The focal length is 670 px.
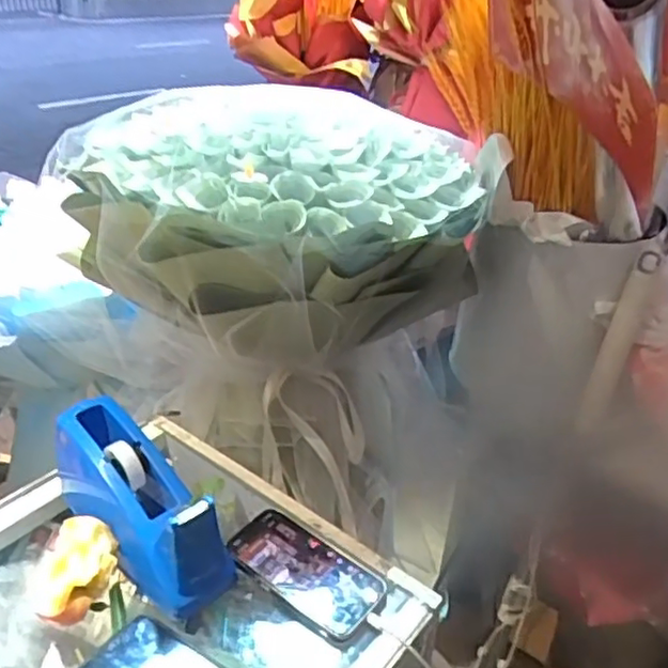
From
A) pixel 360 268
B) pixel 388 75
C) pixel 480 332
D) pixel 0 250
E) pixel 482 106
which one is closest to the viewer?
pixel 360 268

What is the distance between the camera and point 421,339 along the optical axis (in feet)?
3.70

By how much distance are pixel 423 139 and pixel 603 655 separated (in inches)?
35.66

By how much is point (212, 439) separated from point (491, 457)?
0.41 meters

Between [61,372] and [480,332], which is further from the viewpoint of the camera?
[61,372]

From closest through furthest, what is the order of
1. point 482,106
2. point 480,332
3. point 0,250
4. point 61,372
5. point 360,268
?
point 360,268
point 482,106
point 480,332
point 61,372
point 0,250

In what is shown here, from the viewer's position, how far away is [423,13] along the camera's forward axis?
1.30m

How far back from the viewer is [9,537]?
658 mm

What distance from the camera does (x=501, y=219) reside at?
2.472 ft

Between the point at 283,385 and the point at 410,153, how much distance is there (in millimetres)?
317

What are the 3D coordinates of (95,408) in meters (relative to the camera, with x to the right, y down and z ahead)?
(-0.233, 0.073, 0.653)

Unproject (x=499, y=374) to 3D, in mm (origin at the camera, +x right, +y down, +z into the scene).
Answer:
(219, 54, 885)

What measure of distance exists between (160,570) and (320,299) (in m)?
0.29

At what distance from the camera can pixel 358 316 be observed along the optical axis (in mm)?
713

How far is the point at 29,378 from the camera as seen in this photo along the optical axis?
1068mm

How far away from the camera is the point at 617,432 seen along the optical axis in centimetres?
82.0

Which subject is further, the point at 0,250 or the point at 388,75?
the point at 388,75

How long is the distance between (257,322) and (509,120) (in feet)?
1.14

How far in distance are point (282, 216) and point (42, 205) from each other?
1.00 m

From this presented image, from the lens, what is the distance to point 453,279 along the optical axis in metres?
0.76

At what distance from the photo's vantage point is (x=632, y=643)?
111.5cm

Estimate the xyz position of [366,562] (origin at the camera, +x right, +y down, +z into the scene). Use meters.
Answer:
(0.030, 0.215, 0.628)

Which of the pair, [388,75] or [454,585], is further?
[388,75]
